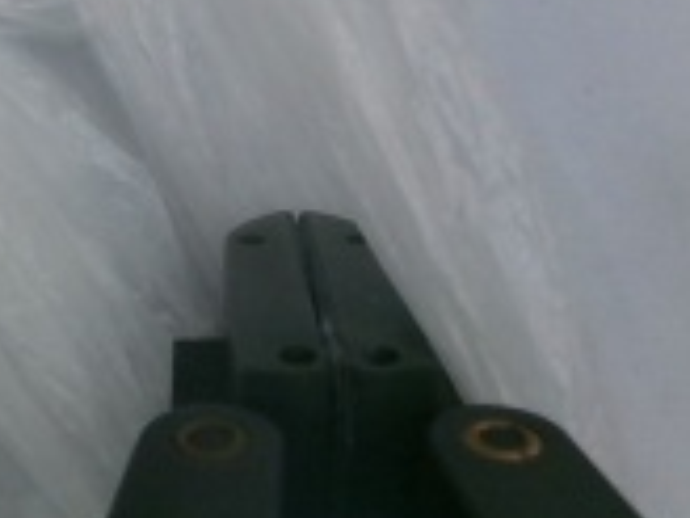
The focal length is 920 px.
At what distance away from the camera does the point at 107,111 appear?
13.0cm

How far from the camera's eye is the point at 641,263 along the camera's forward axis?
5.38 inches

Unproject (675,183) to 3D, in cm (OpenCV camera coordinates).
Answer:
(4.7, -1.1, 13.9)

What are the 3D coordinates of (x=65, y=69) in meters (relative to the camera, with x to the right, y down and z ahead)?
(-0.041, -0.028, 0.128)

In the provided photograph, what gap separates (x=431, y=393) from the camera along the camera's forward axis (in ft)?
0.271

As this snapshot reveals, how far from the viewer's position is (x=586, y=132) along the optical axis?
5.28 inches

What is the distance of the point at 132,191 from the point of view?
13.3 cm

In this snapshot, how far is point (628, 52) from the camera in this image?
0.137 metres

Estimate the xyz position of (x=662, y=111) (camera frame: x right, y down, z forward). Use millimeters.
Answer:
(45, -21, 139)

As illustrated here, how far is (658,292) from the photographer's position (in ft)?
0.452

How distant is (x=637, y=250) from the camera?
0.448 ft

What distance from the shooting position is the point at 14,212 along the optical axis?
129 millimetres
